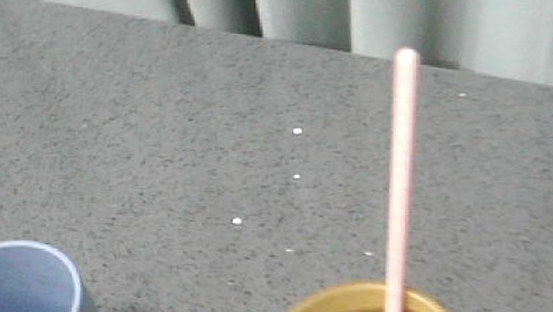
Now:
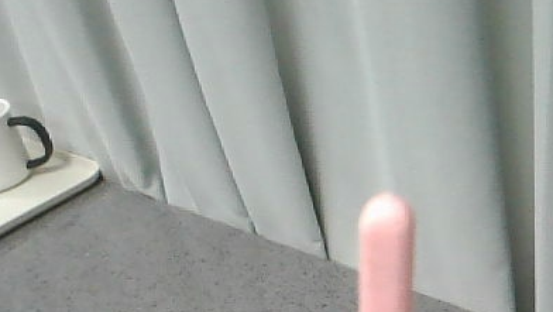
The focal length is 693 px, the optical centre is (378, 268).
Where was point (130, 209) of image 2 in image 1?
out of view
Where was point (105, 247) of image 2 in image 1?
out of view
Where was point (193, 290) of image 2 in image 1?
out of view
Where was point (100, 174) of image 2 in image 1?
out of view
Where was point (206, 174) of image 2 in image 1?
out of view
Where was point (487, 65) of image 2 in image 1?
out of view
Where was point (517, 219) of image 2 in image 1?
out of view
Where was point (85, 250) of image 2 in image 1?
out of view
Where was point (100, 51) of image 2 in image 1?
out of view
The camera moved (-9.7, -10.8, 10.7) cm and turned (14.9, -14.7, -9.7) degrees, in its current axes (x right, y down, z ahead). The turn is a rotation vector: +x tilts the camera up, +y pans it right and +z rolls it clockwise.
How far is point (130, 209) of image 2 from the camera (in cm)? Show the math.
Same point in image 1: out of view, so can't triangulate
Depth by eye: about 77.4 cm
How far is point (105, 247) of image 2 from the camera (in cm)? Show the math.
Same point in image 1: out of view, so can't triangulate
Depth by eye: about 71.9 cm
